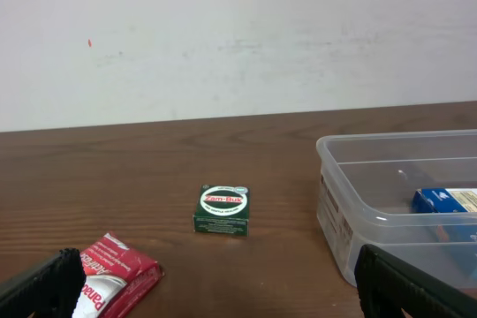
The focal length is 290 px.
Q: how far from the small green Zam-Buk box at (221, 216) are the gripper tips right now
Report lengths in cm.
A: 22.7 centimeters
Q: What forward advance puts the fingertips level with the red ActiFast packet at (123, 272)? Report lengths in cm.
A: 10.9 centimeters
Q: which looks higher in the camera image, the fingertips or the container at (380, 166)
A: The container at (380, 166)
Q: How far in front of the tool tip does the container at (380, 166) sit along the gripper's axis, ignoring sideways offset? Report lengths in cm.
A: 21.8 centimeters
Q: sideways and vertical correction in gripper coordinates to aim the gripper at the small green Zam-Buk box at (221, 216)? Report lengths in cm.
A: 1.0 centimeters right, 12.6 centimeters down
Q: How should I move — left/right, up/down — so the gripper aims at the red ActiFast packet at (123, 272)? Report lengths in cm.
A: 7.7 centimeters left, 12.5 centimeters down
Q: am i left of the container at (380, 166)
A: Yes
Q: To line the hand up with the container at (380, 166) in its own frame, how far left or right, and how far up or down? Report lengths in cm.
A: 19.1 centimeters right, 7.8 centimeters down
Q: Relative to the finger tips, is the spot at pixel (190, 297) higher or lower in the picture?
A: Lower
